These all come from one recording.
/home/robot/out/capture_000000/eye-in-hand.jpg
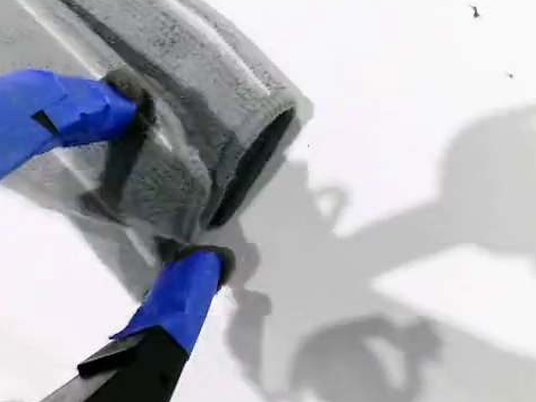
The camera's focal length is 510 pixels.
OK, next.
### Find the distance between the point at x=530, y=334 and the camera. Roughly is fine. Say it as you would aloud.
sixteen centimetres

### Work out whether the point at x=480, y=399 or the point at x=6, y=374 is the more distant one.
the point at x=6, y=374

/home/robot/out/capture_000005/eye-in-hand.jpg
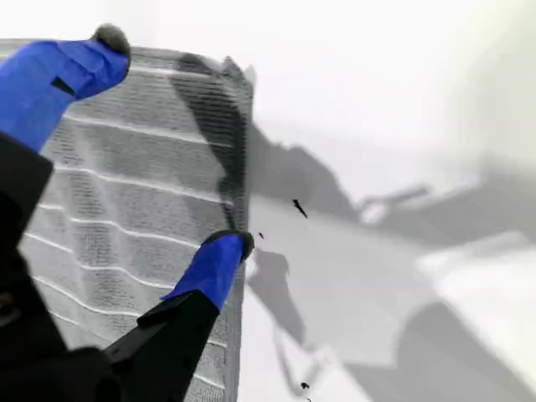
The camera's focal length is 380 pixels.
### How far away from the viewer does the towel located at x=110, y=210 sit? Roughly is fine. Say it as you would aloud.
seventeen centimetres

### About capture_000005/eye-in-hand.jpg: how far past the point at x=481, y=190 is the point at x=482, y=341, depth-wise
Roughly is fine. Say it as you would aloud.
two centimetres

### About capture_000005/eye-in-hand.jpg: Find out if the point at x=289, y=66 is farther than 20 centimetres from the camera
no

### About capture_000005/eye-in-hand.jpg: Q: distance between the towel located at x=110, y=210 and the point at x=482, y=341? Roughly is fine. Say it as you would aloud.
sixteen centimetres

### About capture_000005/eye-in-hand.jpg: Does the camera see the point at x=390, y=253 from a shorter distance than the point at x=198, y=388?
yes

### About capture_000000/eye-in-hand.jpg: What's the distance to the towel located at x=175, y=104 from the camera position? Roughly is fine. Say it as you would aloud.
sixteen centimetres

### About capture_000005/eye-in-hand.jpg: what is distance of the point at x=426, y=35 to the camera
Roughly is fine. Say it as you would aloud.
eleven centimetres

